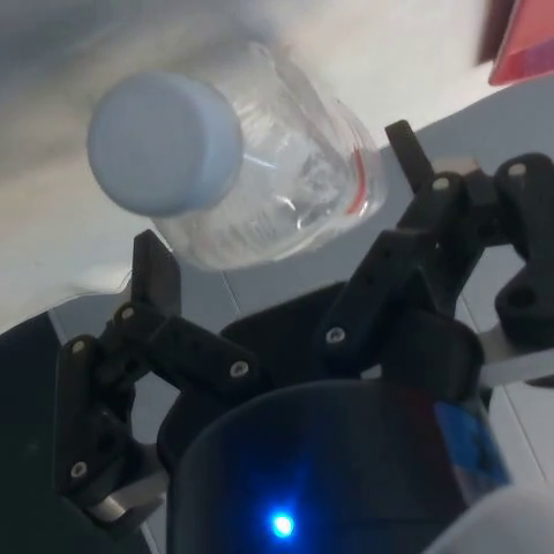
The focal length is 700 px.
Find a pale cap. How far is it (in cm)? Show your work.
Location: (163, 143)
Endpoints: (87, 144), (242, 144)
Apparent size = 242 - 87 = 155 px
Physical size ≈ 3.5 cm
Distance from the camera = focal length * physical size / apparent size = 700 * 3.5 / 155 = 15.8 cm
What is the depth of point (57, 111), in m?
0.20
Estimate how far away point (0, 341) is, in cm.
134.8
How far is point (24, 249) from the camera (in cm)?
40.0
